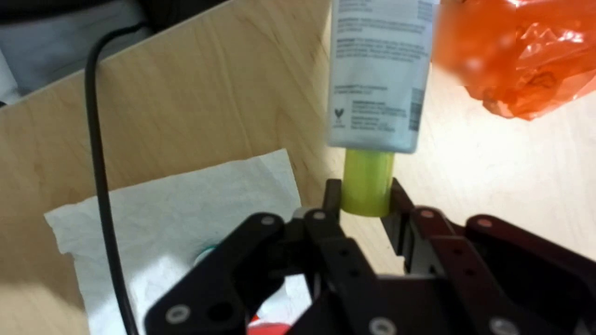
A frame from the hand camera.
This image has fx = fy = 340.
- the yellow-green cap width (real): 22 millimetres.
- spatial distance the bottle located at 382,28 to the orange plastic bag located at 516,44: 115 millimetres.
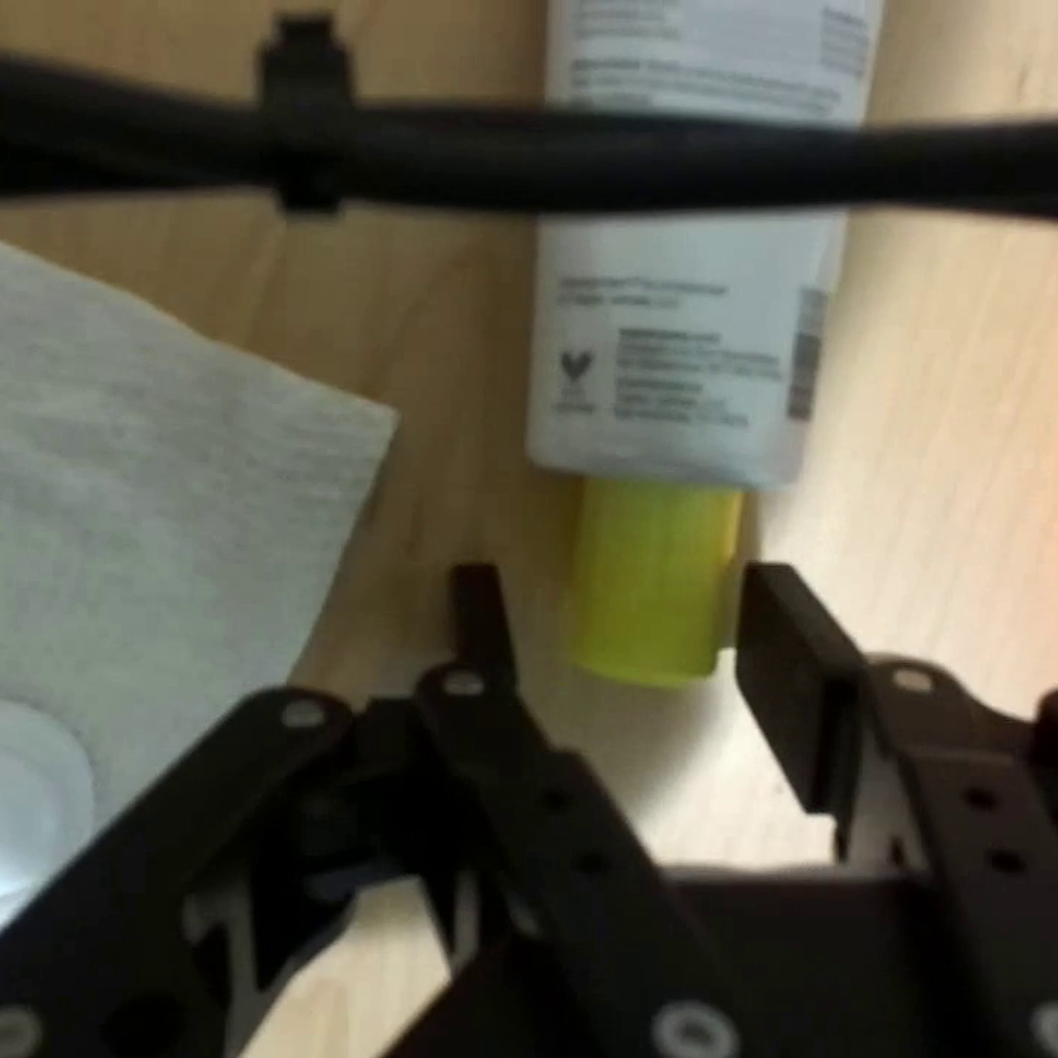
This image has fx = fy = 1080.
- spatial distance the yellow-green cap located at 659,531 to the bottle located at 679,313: 30 millimetres.
